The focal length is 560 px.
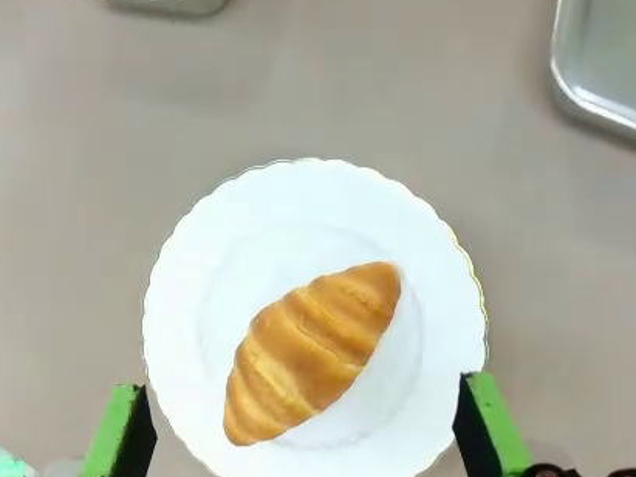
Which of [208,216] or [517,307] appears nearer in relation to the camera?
[517,307]

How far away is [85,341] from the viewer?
39.1 centimetres

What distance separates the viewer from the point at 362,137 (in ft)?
1.145

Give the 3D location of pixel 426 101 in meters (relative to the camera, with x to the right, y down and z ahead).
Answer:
(0.069, -0.086, 0.341)

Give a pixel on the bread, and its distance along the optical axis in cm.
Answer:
(313, 349), 30.6 cm

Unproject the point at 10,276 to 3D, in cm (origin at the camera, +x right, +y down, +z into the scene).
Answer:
(-25.0, 3.1, 40.7)

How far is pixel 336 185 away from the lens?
0.339m

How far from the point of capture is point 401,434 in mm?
331

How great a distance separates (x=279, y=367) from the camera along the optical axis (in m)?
0.308

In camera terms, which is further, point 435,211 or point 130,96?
point 130,96

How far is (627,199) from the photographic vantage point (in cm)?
31.3

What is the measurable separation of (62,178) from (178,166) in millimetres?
102

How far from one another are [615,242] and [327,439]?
8.67 inches

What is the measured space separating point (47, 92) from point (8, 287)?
163 mm

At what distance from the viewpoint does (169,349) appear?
14.24 inches

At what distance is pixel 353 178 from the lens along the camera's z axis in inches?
13.22

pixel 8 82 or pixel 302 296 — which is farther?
pixel 8 82

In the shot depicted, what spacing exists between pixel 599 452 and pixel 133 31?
1.446 feet
